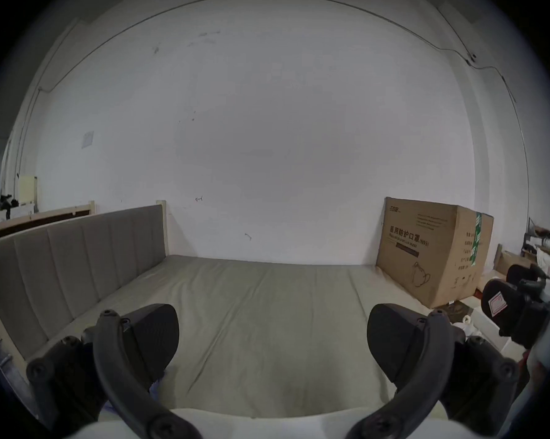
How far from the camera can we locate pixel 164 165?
1022mm

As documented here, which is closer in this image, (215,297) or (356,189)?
(215,297)

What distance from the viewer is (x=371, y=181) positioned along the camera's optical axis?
106.1 cm

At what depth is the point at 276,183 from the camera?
3.468 feet

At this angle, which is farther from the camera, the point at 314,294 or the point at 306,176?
the point at 306,176

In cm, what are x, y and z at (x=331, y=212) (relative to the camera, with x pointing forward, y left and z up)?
(108.7, -36.0, 4.5)

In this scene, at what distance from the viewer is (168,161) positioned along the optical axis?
1019 millimetres

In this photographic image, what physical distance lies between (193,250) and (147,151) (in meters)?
0.81

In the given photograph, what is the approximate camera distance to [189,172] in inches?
40.74

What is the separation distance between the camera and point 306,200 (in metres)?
1.07

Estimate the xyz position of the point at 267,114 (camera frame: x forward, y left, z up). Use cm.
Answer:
(99.0, 4.8, 66.7)

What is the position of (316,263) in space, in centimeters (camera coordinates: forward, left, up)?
(113.2, -27.9, -29.3)

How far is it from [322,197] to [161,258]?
3.674 feet

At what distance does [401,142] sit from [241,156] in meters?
1.16

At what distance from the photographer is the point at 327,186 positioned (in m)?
1.06

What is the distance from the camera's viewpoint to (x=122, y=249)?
62.8 centimetres

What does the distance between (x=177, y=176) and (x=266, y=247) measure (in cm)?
76.2

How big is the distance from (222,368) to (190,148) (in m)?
1.17

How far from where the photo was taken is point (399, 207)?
92.8 cm

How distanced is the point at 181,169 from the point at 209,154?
0.723 ft

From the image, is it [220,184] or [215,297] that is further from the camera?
[220,184]
